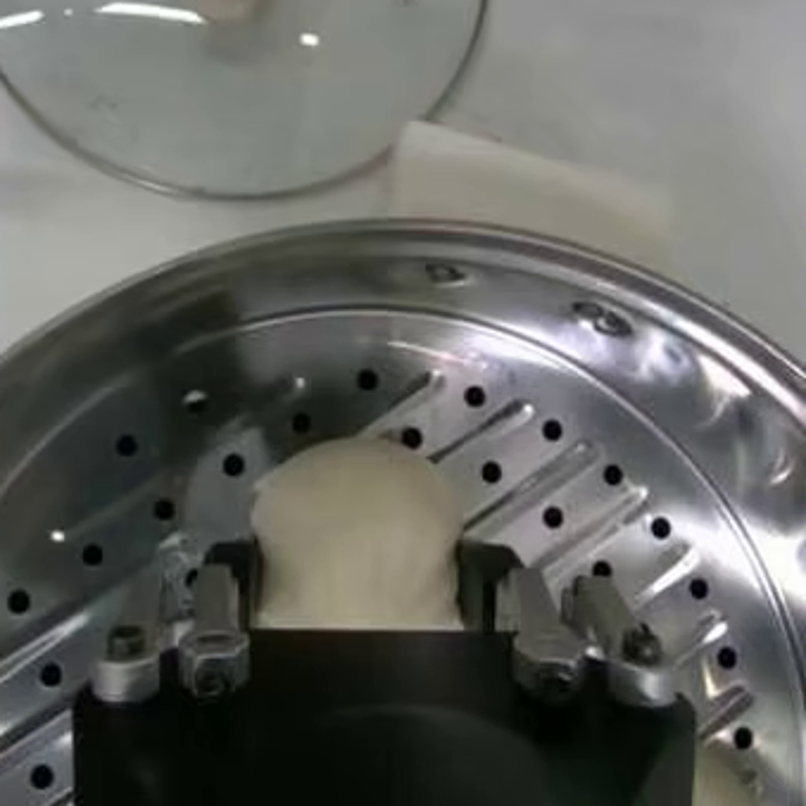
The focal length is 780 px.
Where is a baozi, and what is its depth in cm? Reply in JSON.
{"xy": [355, 545], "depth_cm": 22.6}
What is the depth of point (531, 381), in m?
0.248
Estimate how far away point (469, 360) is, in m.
0.248
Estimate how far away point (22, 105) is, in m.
0.399
